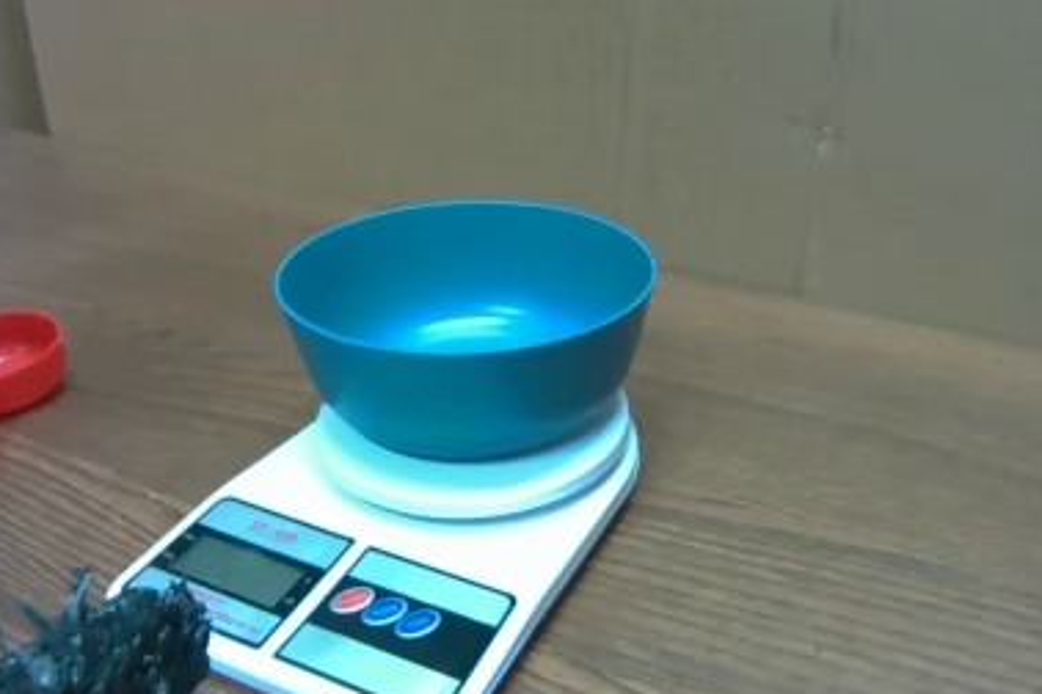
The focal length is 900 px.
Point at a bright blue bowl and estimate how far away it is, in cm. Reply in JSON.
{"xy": [464, 301], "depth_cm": 47.8}
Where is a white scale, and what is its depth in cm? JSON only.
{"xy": [379, 563], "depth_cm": 34.2}
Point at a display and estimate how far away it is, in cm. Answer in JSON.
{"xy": [230, 565], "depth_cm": 34.0}
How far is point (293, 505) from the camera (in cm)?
36.8
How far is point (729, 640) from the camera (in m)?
0.344
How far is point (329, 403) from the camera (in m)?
0.384
